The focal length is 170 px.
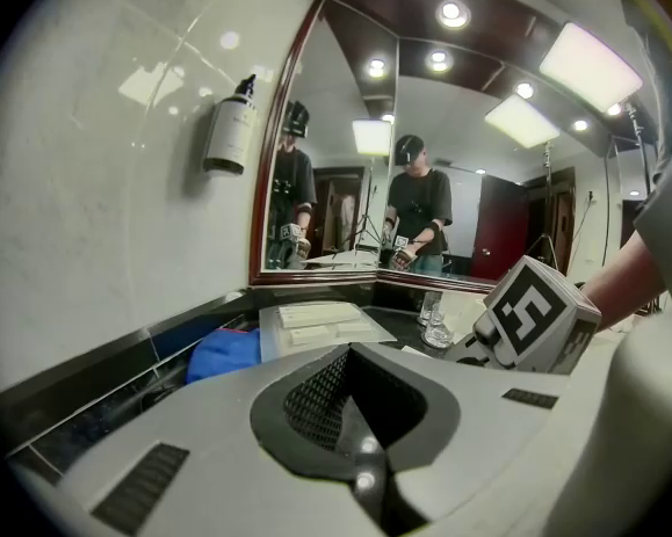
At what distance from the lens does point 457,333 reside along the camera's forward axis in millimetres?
442

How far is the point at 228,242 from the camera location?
310mm

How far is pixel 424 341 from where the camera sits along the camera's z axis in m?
0.405

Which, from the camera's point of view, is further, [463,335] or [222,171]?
[463,335]

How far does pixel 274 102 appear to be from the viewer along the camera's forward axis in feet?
0.973

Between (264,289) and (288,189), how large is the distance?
0.246m

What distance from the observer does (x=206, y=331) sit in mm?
279

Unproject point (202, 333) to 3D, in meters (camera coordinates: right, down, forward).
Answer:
(-0.242, 0.121, 0.271)

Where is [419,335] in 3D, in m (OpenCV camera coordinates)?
(0.224, 0.186, 0.434)

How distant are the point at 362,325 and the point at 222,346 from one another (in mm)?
279

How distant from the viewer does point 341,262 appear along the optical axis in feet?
1.662

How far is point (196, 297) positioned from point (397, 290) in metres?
0.541

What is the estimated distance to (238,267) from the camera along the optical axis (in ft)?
1.155

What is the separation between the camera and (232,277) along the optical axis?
13.42 inches

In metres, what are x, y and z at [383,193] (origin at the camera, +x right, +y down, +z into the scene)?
(0.153, -0.244, 0.522)

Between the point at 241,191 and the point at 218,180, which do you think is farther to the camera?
the point at 241,191

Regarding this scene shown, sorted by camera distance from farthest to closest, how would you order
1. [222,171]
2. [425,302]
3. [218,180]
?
[425,302] → [218,180] → [222,171]

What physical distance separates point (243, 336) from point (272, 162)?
37.5cm

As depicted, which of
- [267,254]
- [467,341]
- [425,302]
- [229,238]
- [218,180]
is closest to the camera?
[467,341]

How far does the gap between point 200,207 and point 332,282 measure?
1.186 feet

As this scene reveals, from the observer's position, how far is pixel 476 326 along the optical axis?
0.446 feet

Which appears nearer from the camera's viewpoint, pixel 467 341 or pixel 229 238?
pixel 467 341

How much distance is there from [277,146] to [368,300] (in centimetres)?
52.1
